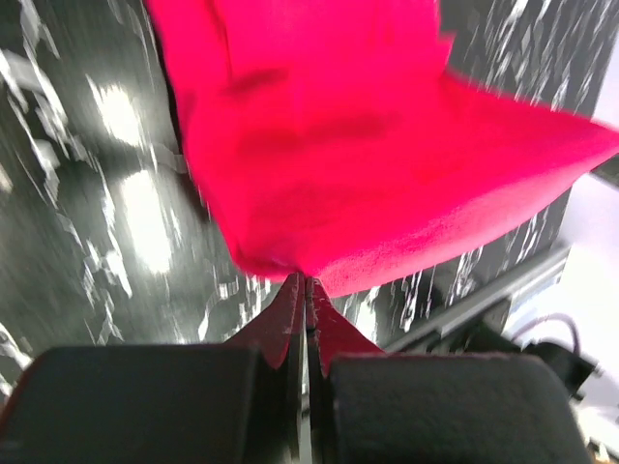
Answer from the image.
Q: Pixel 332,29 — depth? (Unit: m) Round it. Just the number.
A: 0.25
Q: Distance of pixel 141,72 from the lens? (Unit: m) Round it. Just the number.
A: 0.20
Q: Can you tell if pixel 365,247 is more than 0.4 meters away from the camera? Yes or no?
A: No
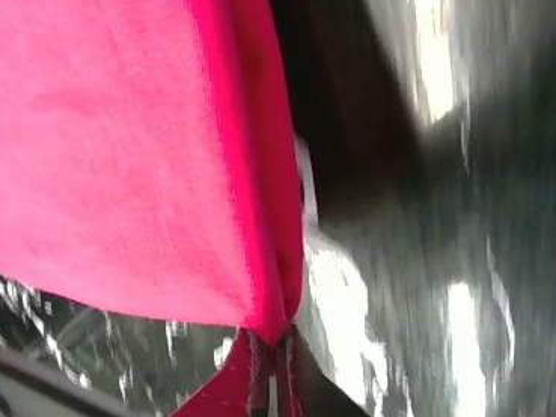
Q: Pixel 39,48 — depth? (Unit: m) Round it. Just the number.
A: 0.16
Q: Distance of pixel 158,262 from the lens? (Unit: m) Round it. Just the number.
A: 0.18
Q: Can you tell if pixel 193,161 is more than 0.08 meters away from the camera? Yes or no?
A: Yes
